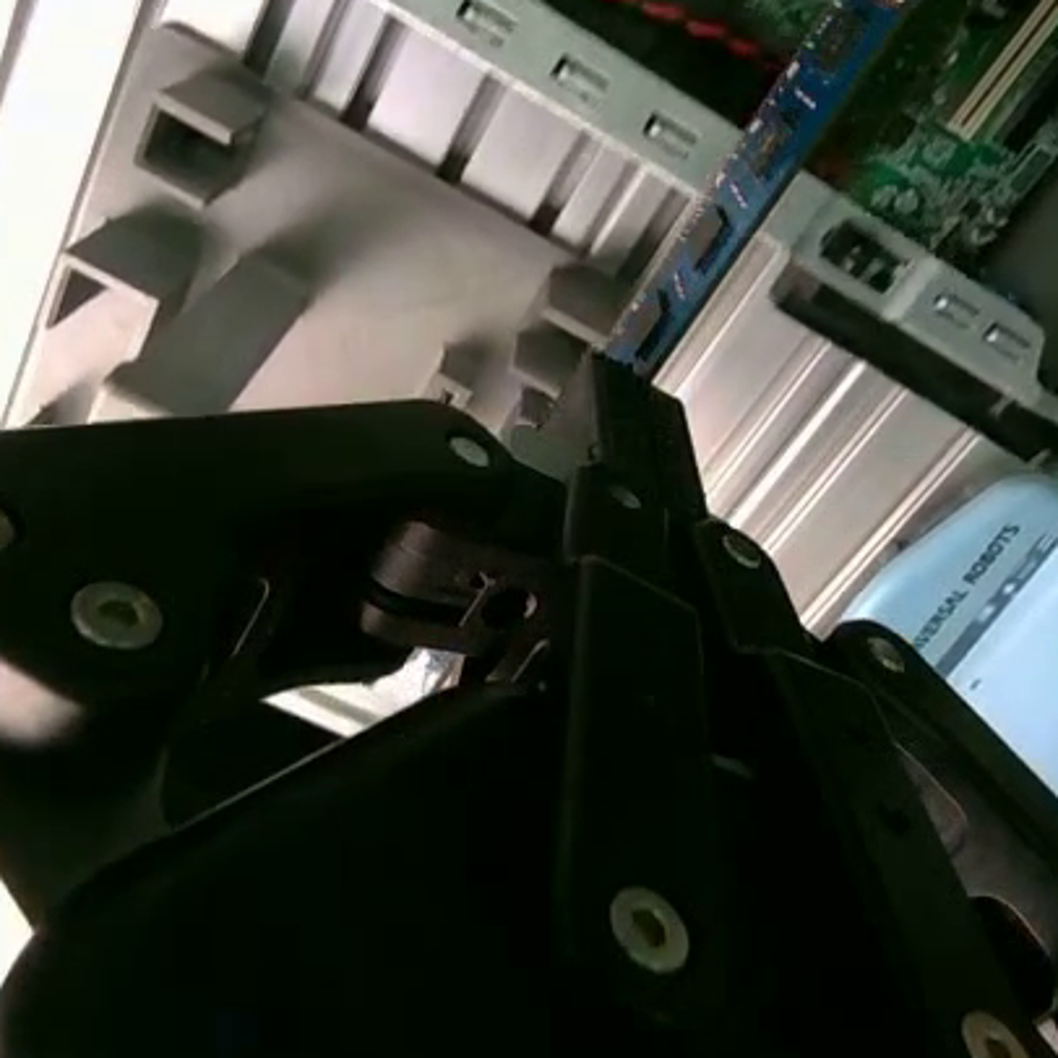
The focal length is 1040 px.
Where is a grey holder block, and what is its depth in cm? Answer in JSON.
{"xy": [204, 118], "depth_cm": 34.2}
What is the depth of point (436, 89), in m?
0.375
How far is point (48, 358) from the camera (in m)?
0.430
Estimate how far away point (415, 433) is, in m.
0.113
